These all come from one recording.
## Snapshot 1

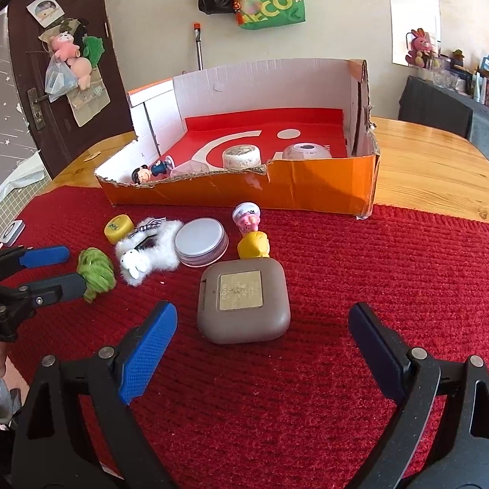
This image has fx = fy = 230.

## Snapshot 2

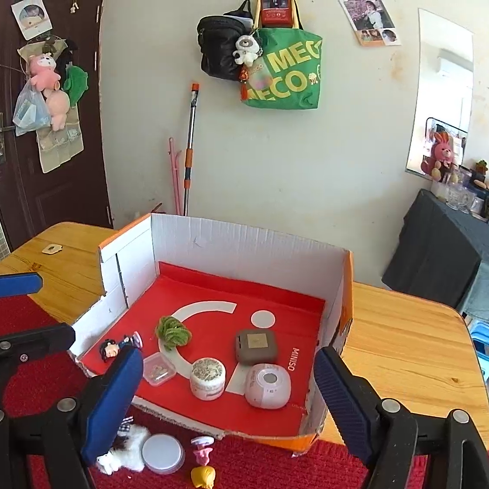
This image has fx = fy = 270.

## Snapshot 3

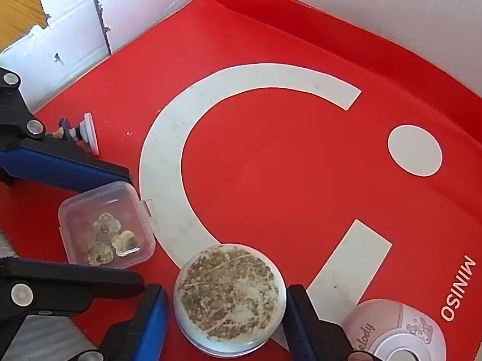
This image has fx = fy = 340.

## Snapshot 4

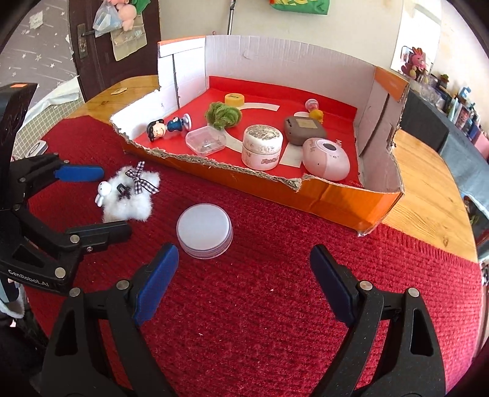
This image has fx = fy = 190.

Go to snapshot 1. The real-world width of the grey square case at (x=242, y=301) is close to 4.6 cm.
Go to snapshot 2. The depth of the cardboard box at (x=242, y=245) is 35.4 cm.
